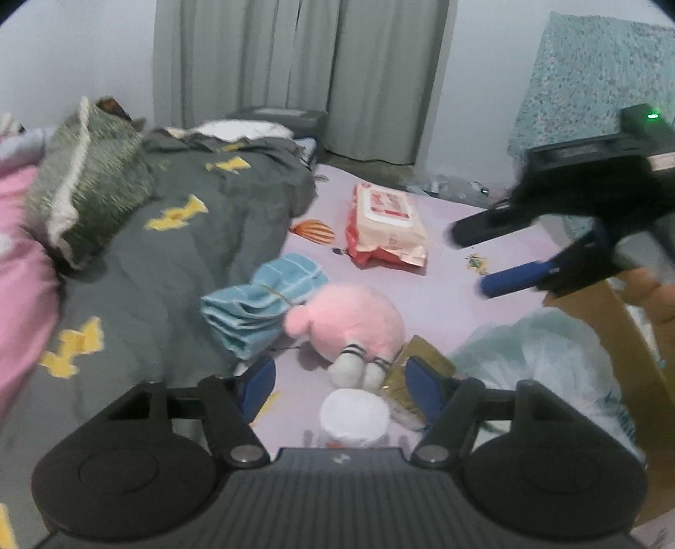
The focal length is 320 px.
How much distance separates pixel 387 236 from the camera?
16.46 inches

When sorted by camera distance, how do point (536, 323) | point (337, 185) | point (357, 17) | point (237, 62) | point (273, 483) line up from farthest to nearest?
point (237, 62), point (357, 17), point (337, 185), point (536, 323), point (273, 483)

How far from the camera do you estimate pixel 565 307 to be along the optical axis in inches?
14.34

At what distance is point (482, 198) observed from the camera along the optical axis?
175.3 cm

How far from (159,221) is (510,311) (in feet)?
1.557

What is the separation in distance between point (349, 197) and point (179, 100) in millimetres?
2594

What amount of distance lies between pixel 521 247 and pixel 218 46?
103.10 inches

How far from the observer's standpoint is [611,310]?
0.271 meters

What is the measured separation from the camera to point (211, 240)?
317mm

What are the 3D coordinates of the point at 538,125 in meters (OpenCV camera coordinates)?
(1.170, -0.953, 1.415)

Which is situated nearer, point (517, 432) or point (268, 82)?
point (517, 432)

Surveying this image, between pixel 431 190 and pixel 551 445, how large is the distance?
2.093 meters

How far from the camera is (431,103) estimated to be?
188.3 cm

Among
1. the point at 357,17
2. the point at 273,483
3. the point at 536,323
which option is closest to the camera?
the point at 273,483

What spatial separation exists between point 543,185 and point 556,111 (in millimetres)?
1792

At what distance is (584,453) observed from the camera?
4.7 cm

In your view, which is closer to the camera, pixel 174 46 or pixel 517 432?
pixel 517 432

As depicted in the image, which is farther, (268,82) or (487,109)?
(268,82)

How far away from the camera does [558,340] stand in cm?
21.0

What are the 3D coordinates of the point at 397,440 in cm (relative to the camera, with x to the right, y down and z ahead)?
(4.8, 13.3, 24.6)

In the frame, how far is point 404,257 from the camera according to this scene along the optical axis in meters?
0.426

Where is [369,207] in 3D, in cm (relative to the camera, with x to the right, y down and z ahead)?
(4.2, -11.7, 45.6)

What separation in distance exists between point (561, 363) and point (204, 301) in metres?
0.300
